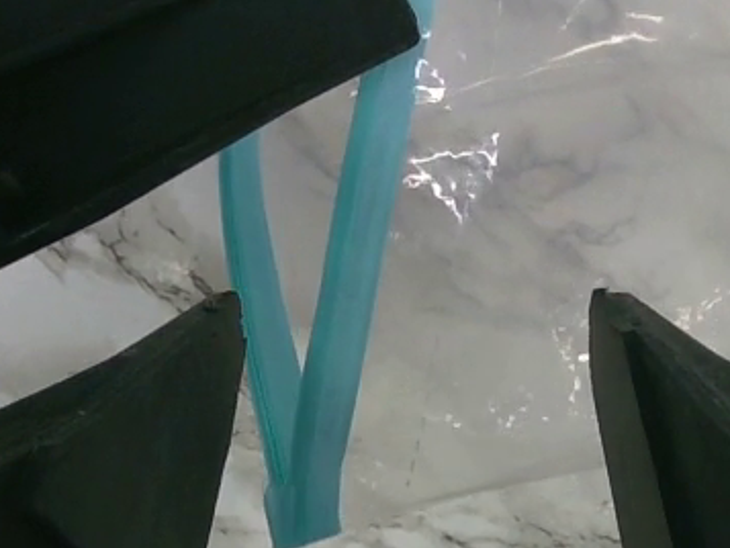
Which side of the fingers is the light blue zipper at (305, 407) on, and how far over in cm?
left: 2.4cm
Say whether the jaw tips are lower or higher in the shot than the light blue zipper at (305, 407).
higher
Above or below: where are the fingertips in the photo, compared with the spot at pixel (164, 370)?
above
